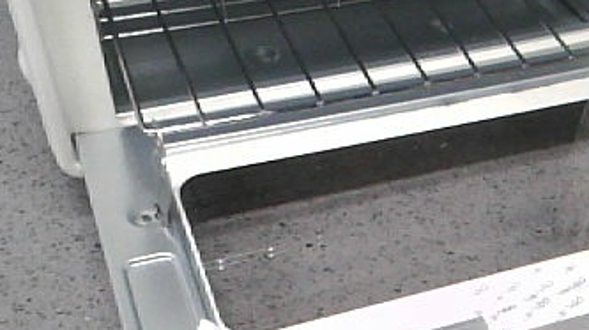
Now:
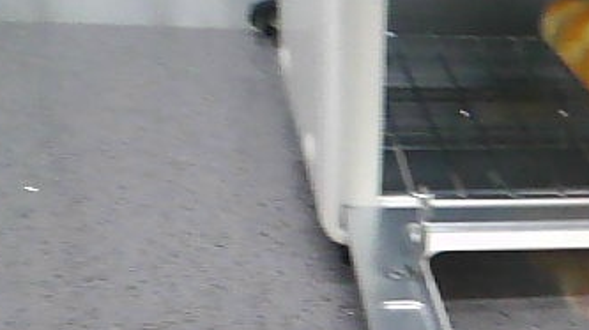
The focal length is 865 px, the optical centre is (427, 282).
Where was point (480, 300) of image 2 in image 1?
[256, 212]
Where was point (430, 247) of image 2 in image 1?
[179, 175]
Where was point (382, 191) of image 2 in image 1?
[115, 111]
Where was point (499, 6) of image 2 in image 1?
out of view
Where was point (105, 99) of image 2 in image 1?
out of view
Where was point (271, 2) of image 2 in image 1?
out of view
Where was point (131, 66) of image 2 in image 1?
out of view
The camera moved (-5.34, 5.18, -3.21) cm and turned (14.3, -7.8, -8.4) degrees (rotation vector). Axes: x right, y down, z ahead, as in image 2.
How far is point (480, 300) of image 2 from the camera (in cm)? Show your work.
In image 1: (256, 212)
Lens distortion: small
Without the rotation = (256, 212) rotated by (-14.3, 7.8, 8.4) degrees = (371, 413)
Disparity in y = 413 − 300 = 113 px
Pixels from centre = 413 − 282 = 131 px
Depth = (focal length × move down − pixels from centre × move ahead) / disparity = (865 × 5.18 − 131 × (-3.21)) / 113 = (4480.7 − (-420.51)) / 113 = 4901.21 / 113 = 43.4 cm
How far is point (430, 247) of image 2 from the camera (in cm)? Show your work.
In image 1: (179, 175)
Lens distortion: small
Without the rotation = (179, 175) rotated by (-14.3, 7.8, 8.4) degrees = (305, 366)
Disparity in x = 305 − 430 = -125 px
Pixels from centre = 305 − 427 = -122 px
Depth = (focal length × move right − pixels from centre × move ahead) / disparity = (865 × (-5.34) − (-122) × (-3.21)) / (-125) = (-4619.1 − 391.62) / (-125) = -5010.72 / (-125) = 40.1 cm
